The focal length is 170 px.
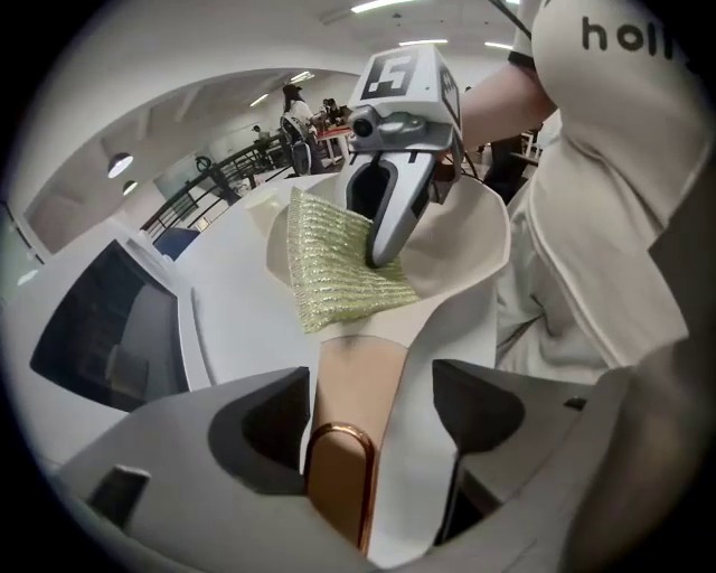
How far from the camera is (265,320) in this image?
0.237m

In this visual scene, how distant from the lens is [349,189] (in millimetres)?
153

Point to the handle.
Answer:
[350,392]

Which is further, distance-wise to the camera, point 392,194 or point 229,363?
point 229,363

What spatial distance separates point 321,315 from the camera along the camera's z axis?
0.087 metres

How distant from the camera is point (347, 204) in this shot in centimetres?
15.3

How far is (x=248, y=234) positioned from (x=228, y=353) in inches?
13.58

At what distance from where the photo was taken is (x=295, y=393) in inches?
2.41

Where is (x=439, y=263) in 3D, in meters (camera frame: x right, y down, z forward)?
(0.098, -0.025, 0.221)

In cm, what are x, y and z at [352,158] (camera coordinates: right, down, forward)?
(-1.5, -12.8, 15.1)

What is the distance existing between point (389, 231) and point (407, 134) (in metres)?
0.084

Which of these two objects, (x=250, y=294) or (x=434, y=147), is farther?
(x=250, y=294)

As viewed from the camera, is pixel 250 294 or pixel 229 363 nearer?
pixel 229 363

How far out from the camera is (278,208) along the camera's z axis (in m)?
0.326

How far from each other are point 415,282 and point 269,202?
0.334m

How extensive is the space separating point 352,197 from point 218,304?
0.341 m

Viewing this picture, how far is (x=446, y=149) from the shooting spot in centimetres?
10.3

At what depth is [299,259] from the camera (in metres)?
0.091
